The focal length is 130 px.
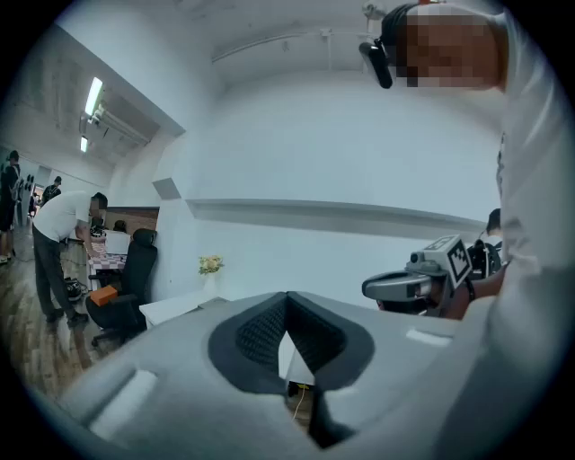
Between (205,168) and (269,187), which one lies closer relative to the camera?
(269,187)

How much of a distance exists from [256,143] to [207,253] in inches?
39.48

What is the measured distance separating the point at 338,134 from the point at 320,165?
0.908 ft

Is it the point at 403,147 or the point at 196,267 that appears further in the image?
the point at 196,267

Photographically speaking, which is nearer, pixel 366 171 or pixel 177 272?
pixel 366 171

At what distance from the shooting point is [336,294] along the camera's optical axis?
776mm

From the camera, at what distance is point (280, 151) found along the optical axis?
83.9 cm

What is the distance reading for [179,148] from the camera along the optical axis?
3.100ft

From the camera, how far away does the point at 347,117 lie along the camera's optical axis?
0.747 metres

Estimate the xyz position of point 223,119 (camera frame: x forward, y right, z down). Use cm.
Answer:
(109.5, -66.5, -112.8)

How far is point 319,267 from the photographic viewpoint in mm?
828

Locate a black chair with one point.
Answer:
(125, 288)

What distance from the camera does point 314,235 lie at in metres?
0.861

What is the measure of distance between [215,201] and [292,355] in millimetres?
1139

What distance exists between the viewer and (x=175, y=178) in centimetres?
92.9

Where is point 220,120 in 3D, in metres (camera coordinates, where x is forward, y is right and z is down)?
(1.105, -0.701, -1.132)

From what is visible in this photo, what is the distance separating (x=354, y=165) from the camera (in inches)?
27.56

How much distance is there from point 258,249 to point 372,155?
3.171 ft
